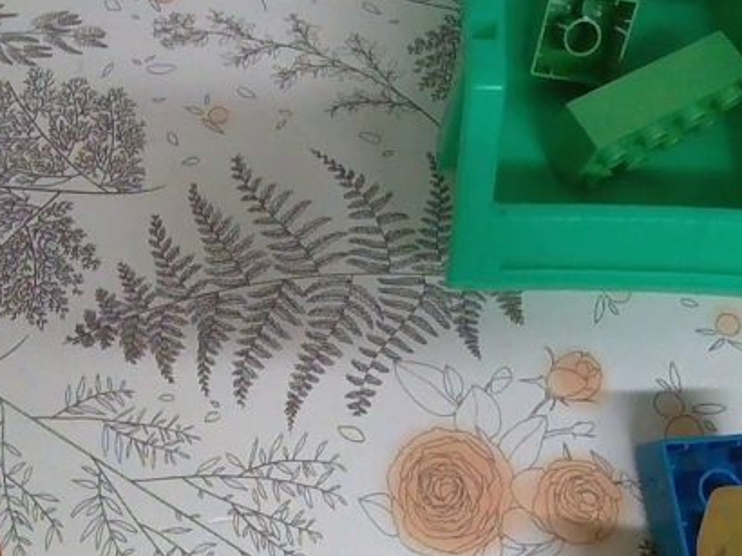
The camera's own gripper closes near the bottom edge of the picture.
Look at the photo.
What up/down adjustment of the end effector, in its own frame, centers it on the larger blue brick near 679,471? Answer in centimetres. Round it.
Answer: down by 8 cm
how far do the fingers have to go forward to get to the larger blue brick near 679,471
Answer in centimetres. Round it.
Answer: around 10 cm
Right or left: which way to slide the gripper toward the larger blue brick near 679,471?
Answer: right
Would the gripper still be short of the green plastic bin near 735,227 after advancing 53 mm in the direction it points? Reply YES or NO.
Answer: YES
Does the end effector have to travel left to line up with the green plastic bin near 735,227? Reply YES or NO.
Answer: NO
